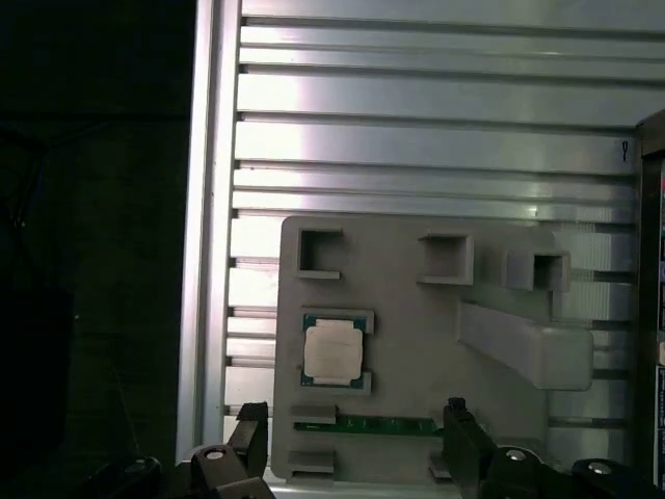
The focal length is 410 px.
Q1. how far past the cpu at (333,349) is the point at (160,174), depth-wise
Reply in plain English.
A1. Something like 86.3 cm.

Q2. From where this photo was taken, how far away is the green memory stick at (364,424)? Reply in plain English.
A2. Looks like 31.1 cm.

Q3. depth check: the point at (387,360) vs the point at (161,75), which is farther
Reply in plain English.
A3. I think the point at (161,75).

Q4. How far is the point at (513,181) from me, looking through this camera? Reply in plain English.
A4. Close to 33.6 cm.

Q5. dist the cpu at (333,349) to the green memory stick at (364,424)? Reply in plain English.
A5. Somewhere around 6.2 cm.

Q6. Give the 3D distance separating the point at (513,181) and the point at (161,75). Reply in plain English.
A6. Looks like 113.8 cm.

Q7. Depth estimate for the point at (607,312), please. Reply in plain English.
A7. About 33.3 cm.

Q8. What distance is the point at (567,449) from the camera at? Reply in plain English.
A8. Approximately 33.1 cm.

